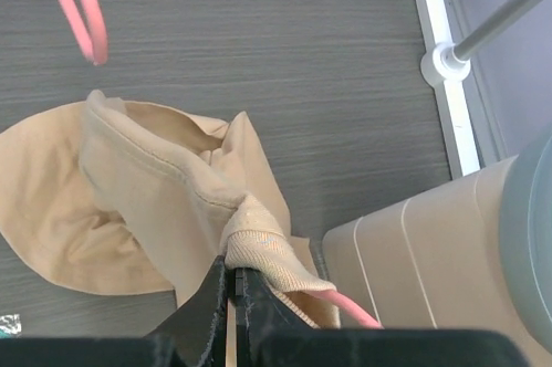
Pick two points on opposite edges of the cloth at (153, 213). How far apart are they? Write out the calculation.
Real size ~ 17.7 cm
Endpoints: (142, 292), (169, 108)
Size in pixels = sqrt((169 - 142)**2 + (292 - 108)**2) = 186 px
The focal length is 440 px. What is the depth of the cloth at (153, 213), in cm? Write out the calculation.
Depth = focal length * real size / size in pixels = 440 * 17.7 / 186 = 41.9 cm
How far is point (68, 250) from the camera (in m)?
0.39
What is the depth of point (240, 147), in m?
0.40
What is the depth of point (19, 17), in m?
0.46
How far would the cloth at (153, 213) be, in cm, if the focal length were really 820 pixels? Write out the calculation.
Depth = focal length * real size / size in pixels = 820 * 17.7 / 186 = 78.0 cm
